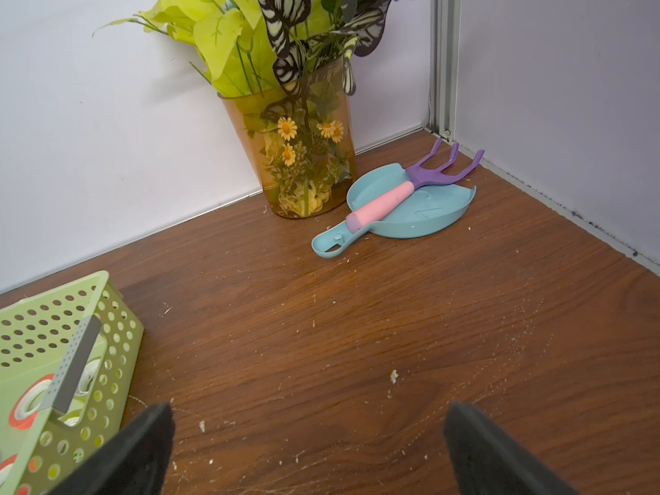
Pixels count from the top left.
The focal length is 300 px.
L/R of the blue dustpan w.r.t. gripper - Right
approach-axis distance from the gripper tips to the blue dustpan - 9.8in
